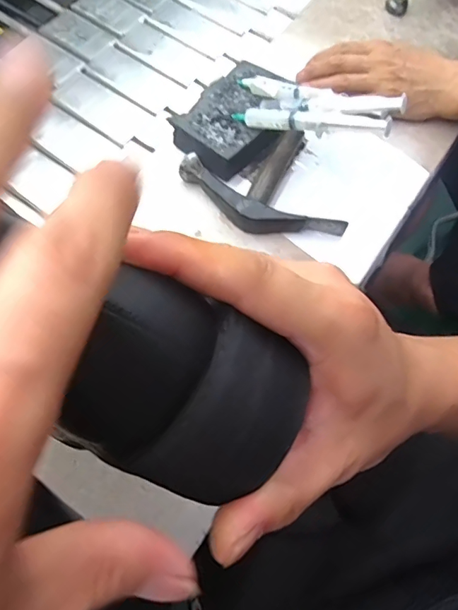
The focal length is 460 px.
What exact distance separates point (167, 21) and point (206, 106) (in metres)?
0.278

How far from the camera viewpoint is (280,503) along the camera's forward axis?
0.523 feet

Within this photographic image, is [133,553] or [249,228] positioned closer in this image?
[133,553]

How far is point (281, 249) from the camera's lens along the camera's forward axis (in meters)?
0.440

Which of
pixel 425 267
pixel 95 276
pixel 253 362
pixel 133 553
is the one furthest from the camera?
pixel 425 267

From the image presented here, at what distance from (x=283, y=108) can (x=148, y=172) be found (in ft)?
0.545

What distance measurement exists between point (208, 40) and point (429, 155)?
0.349 meters

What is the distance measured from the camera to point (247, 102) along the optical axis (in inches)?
18.77

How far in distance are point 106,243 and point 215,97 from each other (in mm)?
424

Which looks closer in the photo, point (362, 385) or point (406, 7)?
point (362, 385)

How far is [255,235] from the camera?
446 mm

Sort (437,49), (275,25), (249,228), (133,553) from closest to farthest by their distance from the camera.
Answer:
1. (133,553)
2. (249,228)
3. (437,49)
4. (275,25)

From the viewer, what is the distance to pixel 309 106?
0.429m

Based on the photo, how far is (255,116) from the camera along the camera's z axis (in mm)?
445

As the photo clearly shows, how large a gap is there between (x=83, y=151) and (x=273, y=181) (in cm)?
24.6

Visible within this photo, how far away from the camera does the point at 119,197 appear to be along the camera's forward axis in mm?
108

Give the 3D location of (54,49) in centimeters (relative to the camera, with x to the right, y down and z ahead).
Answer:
(-23.5, -34.6, 61.6)

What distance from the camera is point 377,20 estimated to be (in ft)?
1.936

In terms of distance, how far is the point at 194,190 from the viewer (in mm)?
468

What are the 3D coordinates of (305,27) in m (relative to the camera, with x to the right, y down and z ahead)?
(0.095, -0.345, 0.568)

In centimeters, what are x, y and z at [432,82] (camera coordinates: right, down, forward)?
(22.1, -24.2, 49.6)

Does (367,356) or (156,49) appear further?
(156,49)

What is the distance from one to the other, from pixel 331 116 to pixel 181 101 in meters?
0.259
